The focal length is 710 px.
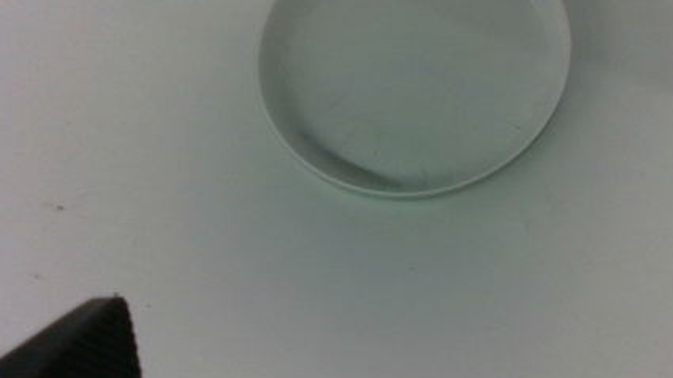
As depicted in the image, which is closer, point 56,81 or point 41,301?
point 41,301

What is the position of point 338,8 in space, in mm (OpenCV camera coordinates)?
(1, -117, 461)

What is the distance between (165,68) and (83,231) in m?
0.115

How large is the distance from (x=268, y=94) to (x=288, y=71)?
2.4 centimetres

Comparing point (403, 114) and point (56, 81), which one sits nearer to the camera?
point (403, 114)

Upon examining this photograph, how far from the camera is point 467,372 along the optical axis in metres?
0.375

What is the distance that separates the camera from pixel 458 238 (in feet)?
1.318

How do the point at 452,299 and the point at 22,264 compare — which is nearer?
the point at 452,299

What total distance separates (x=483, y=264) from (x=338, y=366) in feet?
0.317

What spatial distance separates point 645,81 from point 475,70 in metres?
0.102

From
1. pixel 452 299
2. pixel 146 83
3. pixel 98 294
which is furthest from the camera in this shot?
pixel 146 83

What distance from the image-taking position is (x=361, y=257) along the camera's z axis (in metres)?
0.406

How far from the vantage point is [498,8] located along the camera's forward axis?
1.470ft

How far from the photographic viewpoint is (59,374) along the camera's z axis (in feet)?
0.326

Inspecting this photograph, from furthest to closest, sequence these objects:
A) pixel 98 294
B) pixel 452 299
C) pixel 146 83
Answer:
pixel 146 83, pixel 98 294, pixel 452 299

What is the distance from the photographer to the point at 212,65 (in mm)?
465

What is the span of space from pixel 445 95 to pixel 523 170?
0.065m

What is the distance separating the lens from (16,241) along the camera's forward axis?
1.441 feet

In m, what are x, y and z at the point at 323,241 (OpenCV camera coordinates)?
(-0.007, 0.030, 0.412)

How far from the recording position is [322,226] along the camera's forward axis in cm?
41.5

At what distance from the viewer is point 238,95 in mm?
455

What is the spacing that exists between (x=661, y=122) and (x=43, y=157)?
1.229ft

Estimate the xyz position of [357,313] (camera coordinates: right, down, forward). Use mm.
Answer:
(11, 69, 395)
